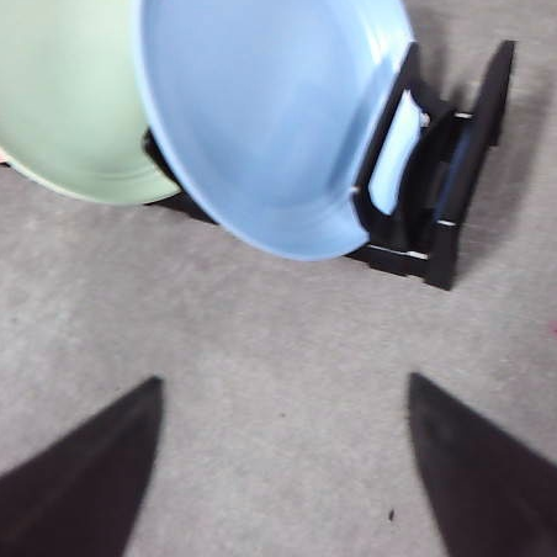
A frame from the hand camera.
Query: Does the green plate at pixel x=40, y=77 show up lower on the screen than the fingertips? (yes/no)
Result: No.
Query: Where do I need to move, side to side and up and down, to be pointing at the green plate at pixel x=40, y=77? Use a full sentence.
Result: Move 14 cm left and 5 cm up to align with the green plate at pixel x=40, y=77.
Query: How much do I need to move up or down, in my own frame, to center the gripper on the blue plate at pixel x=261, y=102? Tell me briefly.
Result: It's 4 cm up.
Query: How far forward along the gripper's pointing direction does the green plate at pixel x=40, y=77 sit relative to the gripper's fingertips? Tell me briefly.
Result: That'd be 24 cm.
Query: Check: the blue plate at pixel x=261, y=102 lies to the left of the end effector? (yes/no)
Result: yes
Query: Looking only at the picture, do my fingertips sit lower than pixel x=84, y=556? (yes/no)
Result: No.
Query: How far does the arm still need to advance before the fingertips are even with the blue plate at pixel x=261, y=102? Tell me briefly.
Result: 20 cm.
